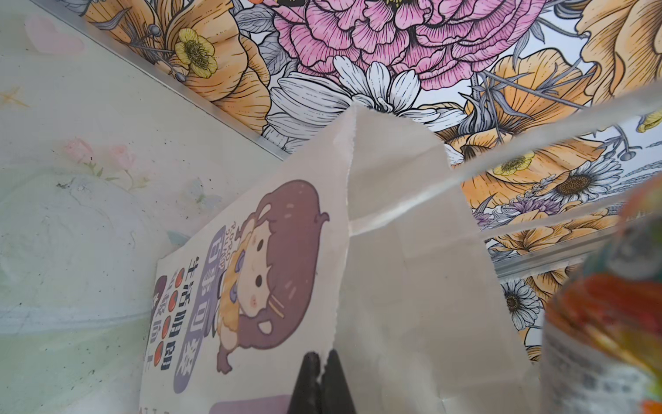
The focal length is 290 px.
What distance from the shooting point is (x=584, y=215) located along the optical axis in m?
0.634

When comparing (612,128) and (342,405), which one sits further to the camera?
(612,128)

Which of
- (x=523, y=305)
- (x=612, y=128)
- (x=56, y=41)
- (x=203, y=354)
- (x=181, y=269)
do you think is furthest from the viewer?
(x=523, y=305)

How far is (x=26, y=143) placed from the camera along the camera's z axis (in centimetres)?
26.5

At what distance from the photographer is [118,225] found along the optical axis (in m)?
0.291

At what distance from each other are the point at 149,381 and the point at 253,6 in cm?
38.2

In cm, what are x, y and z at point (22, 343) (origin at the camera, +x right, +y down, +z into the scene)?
(-23.5, 9.8, 21.7)

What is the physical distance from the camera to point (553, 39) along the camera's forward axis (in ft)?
1.220

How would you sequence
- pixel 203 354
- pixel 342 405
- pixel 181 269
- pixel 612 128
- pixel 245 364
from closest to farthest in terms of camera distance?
1. pixel 342 405
2. pixel 245 364
3. pixel 203 354
4. pixel 181 269
5. pixel 612 128

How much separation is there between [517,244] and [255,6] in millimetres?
740

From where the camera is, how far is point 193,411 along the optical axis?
15.9 centimetres

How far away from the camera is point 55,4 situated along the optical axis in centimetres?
34.7

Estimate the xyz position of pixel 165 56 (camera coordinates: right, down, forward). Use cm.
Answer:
(-23.6, -20.0, 40.7)

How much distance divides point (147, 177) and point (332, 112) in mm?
272

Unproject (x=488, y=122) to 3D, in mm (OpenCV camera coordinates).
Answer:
(245, -124, 466)

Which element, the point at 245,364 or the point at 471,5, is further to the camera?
the point at 471,5

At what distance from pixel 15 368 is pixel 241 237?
8.08 inches

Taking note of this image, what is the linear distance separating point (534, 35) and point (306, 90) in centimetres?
30.0

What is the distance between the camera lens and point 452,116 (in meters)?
0.461

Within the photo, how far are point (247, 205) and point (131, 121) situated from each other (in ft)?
0.857

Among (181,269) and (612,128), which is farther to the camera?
(612,128)

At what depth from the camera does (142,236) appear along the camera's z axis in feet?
0.992

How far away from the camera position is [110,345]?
0.251 meters
